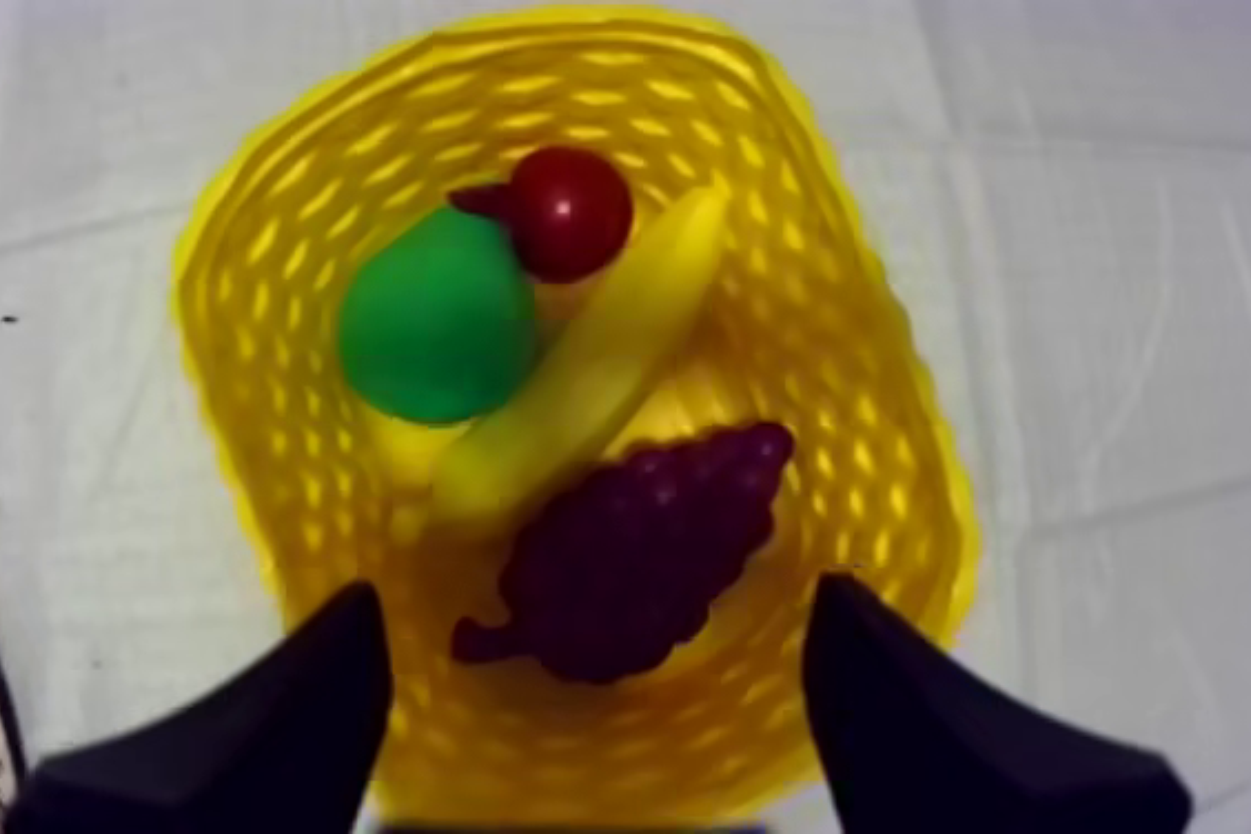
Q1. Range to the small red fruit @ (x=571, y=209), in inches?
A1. I'd say 11.0in.

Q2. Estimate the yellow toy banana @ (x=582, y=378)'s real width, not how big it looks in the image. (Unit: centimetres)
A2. roughly 3.6cm

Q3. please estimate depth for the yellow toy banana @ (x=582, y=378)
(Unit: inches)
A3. The yellow toy banana @ (x=582, y=378) sits about 11.1in away.

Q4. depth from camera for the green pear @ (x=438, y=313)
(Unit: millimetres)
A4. 256mm.

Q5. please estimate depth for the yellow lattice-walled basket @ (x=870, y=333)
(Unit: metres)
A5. It's roughly 0.241m from the lens.

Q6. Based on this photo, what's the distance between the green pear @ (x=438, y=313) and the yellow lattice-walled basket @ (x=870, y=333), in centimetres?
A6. The distance is about 12.8cm.

